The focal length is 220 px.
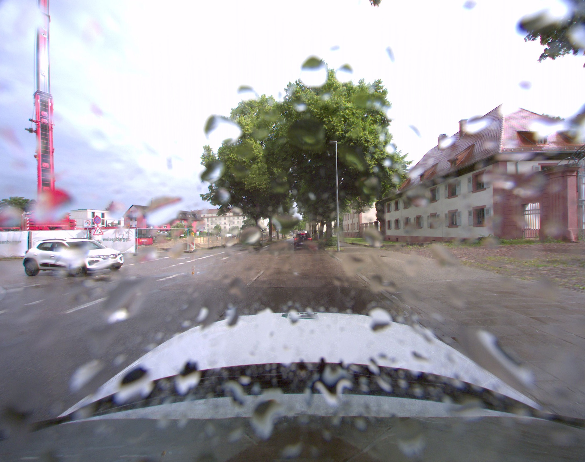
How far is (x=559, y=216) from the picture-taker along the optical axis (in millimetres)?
12922

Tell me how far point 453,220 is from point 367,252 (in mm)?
13676

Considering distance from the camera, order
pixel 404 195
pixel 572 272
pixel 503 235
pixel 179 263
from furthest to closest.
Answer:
1. pixel 404 195
2. pixel 503 235
3. pixel 179 263
4. pixel 572 272

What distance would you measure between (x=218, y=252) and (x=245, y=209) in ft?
31.5

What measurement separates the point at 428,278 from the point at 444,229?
20.5 metres

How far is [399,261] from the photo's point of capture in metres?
9.64

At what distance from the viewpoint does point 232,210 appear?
97.0 feet

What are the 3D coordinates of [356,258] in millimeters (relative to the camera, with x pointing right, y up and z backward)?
(3221, -1521, -11845)

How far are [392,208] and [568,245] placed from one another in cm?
2608

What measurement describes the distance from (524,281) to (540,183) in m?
13.7

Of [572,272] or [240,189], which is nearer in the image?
[572,272]

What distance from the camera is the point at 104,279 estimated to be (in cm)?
920

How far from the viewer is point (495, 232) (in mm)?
17130

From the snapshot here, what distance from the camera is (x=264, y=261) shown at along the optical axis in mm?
11557

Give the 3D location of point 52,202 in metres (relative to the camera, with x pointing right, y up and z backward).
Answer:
(-25.49, 2.87, -22.89)

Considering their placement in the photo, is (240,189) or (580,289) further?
(240,189)

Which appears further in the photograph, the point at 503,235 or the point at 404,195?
the point at 404,195

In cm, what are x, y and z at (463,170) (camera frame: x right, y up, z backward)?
(1521, 533, -1990)

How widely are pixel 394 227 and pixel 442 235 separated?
12277 millimetres

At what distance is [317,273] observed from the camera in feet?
25.6

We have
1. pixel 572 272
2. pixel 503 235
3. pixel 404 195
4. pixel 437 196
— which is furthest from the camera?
pixel 404 195

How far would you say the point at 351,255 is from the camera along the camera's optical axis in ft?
44.0

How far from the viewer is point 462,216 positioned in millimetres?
20590
